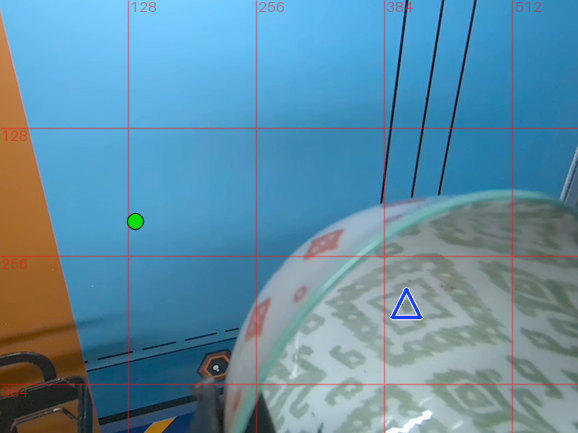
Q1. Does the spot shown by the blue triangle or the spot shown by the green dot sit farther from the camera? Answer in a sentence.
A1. The spot shown by the green dot, it's more distant.

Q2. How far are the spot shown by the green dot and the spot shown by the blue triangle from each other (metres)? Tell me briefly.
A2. Around 0.25 m.

